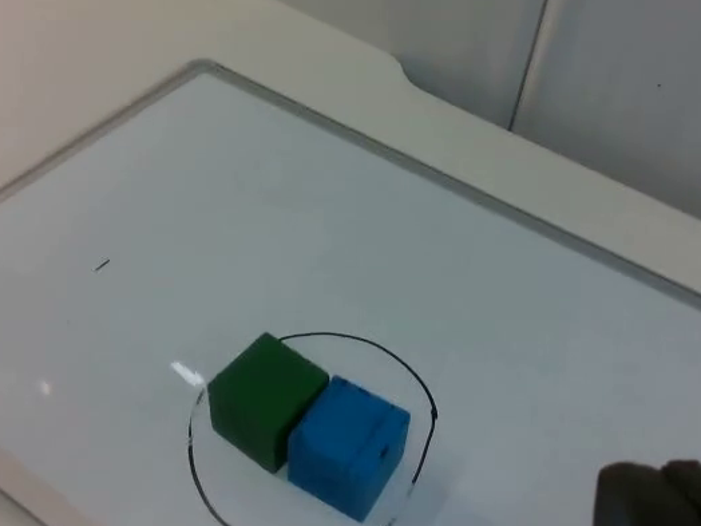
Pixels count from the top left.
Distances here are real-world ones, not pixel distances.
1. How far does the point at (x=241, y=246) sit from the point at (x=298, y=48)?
about 265 mm
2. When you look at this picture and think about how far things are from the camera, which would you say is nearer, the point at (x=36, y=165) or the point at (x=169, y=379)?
the point at (x=169, y=379)
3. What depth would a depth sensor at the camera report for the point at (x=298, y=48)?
about 772 mm
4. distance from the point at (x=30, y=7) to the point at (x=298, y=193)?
about 353 mm
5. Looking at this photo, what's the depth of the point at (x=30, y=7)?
about 781 mm
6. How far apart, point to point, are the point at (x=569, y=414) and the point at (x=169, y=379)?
about 251 mm
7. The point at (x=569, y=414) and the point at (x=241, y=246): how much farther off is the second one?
about 78 mm
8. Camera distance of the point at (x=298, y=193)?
about 631 mm
